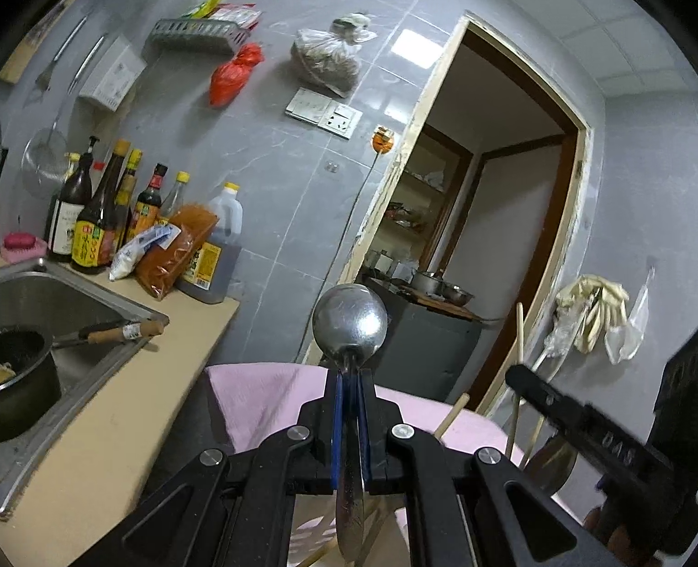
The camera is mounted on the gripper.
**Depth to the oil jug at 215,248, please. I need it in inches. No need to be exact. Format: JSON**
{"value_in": 20}

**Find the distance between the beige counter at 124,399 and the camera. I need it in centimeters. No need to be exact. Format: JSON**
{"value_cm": 20}

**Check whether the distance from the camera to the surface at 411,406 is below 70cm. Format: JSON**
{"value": true}

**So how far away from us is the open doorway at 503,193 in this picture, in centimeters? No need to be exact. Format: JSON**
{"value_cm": 152}

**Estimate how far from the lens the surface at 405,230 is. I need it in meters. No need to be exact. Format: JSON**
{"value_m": 2.10}

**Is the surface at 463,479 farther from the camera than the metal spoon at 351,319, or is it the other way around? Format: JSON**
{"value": "metal spoon at 351,319"}

